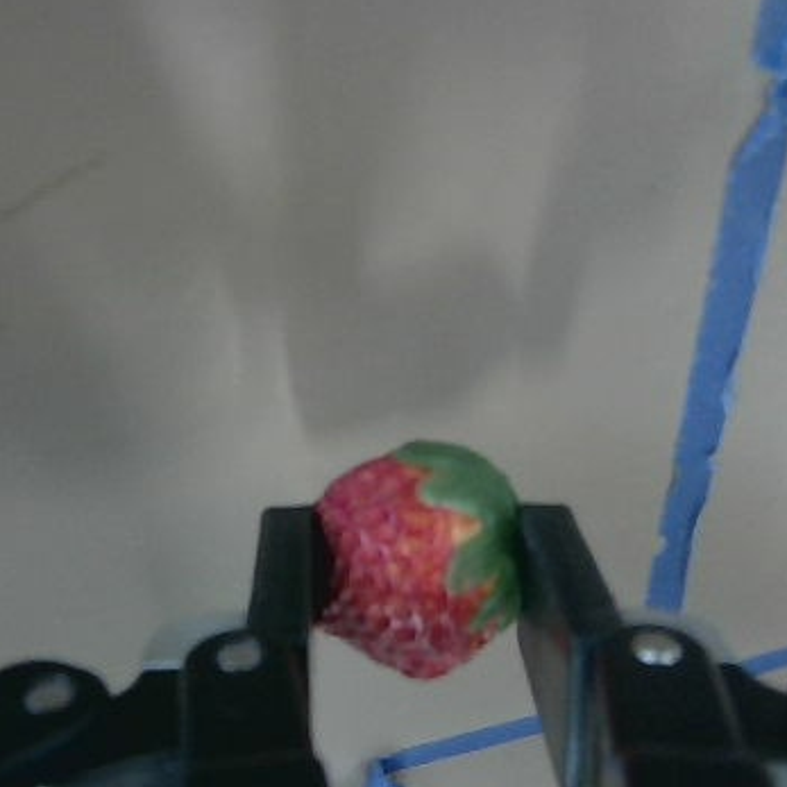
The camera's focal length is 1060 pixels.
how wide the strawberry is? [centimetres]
2.4cm
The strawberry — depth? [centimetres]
13.8cm
